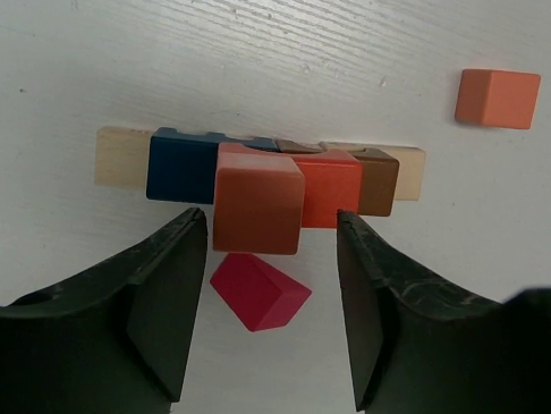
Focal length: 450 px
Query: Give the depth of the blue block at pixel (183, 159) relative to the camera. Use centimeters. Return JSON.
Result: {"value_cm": 20.3}
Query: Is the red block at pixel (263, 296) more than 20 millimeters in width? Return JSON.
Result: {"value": true}
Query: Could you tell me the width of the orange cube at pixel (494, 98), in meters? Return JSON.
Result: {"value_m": 0.040}
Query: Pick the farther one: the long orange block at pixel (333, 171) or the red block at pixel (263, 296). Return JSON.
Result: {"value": "red block"}
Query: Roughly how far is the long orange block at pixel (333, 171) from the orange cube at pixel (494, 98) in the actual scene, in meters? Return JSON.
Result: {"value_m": 0.111}
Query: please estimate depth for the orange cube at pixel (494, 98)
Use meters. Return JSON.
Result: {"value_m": 0.233}
